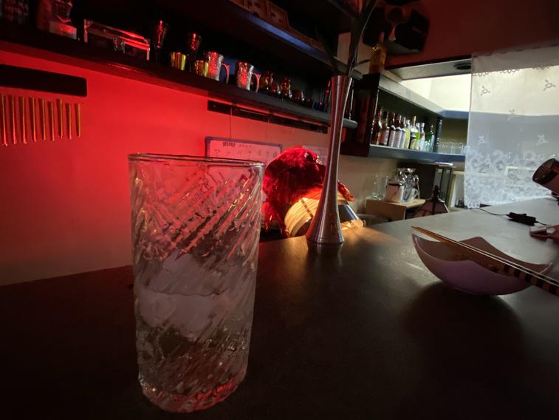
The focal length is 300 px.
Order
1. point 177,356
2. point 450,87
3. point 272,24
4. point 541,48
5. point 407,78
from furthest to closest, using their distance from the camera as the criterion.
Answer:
point 450,87
point 407,78
point 541,48
point 272,24
point 177,356

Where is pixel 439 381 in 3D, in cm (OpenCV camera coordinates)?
(13, 14, 24)

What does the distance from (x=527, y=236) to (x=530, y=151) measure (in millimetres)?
1838

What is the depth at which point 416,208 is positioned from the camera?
109 inches

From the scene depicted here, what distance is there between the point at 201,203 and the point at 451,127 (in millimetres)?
4236

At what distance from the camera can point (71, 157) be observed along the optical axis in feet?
3.93

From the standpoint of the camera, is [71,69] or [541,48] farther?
[541,48]

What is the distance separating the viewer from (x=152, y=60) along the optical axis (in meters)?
1.19

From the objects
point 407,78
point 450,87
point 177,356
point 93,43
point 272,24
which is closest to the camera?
point 177,356

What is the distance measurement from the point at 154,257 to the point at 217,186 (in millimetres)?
68

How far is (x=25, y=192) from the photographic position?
112cm

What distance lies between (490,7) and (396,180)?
1.46 metres

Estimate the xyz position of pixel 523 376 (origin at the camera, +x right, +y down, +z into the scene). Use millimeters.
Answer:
(219, 149, 254)

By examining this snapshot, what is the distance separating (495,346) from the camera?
0.30 m

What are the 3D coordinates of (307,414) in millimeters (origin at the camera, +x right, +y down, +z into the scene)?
(20, 141, 206)

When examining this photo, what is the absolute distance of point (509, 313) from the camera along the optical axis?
38 centimetres

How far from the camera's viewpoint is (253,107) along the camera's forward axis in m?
1.71

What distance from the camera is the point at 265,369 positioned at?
25cm

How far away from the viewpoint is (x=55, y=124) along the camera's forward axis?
1.11 metres

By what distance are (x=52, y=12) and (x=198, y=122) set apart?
66 centimetres

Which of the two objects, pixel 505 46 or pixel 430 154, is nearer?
pixel 505 46

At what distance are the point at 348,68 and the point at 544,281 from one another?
0.52 metres

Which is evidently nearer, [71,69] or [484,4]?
[71,69]
